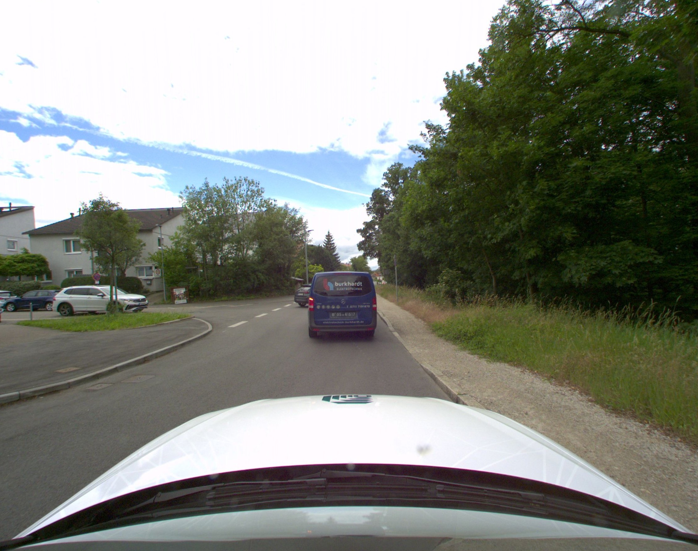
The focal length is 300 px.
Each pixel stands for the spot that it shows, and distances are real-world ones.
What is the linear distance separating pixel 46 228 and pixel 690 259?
43196mm

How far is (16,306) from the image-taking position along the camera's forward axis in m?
19.5

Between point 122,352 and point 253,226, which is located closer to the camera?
point 122,352

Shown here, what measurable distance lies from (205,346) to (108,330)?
5.00 m

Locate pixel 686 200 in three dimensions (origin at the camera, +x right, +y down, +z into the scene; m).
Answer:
(9.24, -2.03, 8.51)

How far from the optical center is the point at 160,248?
94.5 ft

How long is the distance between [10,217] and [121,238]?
30.7 m

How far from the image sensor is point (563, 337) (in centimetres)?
570

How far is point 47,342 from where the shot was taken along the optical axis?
7714 mm

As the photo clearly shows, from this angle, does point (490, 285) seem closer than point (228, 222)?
Yes

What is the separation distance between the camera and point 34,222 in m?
33.4

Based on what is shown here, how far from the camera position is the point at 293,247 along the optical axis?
1230 inches

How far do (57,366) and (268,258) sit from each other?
2548 cm

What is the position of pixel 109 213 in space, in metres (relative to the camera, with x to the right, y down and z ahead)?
(-10.85, -2.78, 13.48)

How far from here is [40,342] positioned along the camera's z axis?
25.6 feet

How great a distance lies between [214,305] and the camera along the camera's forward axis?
72.6ft

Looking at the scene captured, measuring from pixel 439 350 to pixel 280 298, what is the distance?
23.1 m

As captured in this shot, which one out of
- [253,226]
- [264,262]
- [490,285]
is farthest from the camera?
[264,262]

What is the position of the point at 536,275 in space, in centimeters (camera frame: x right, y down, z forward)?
(652, 1, 1066)

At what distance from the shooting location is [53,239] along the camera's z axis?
1062 inches

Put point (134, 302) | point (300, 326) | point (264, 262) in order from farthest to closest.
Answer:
point (264, 262) → point (134, 302) → point (300, 326)

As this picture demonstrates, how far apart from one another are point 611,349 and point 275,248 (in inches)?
1066
